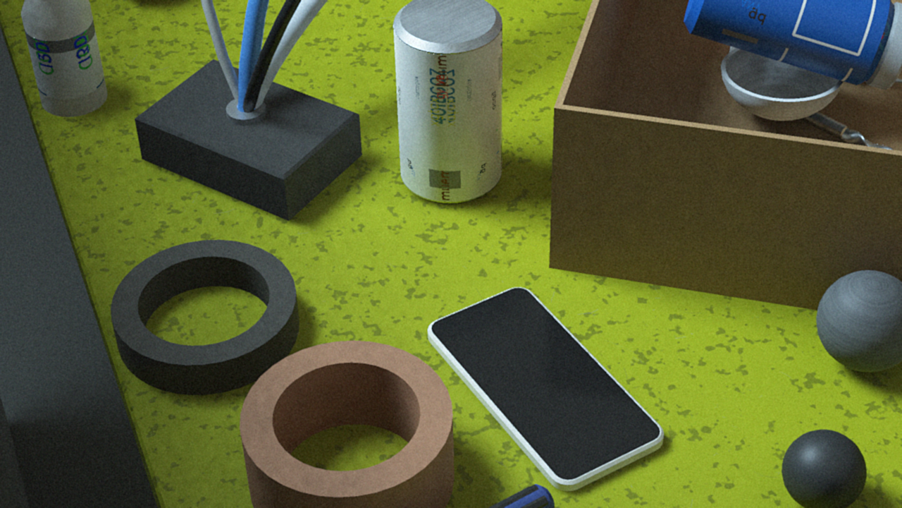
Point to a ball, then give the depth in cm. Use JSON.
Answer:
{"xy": [824, 470], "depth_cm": 79.1}

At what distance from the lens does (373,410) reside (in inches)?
33.91

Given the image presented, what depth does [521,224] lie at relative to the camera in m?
0.998

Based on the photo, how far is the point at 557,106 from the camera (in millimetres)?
888

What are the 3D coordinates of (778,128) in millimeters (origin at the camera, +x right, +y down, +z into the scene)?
(220, -84, 1063)

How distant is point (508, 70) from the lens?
1.127 m

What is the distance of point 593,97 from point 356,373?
277mm

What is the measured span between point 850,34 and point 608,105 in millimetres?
175

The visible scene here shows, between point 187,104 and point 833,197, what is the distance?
423 millimetres

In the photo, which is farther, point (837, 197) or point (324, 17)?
point (324, 17)

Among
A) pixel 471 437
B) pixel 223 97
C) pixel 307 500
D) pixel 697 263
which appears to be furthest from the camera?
pixel 223 97

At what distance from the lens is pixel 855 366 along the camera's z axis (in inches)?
34.43

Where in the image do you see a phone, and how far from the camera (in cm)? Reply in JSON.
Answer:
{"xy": [545, 389], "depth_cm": 87.7}

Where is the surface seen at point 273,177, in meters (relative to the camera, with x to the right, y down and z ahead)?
(-0.110, -0.048, 0.983)

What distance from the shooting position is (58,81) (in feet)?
3.522

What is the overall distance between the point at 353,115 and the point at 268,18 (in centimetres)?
19.3

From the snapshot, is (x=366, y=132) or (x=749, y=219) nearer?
(x=749, y=219)

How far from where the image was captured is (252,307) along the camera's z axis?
37.14 inches

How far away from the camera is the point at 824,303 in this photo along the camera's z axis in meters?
0.880
